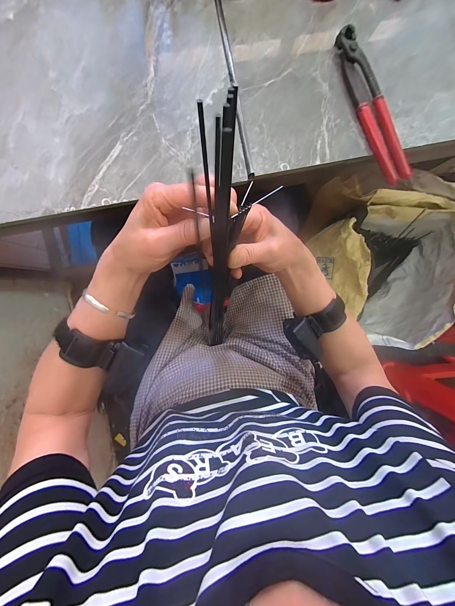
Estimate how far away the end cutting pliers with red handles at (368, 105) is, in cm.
31.1
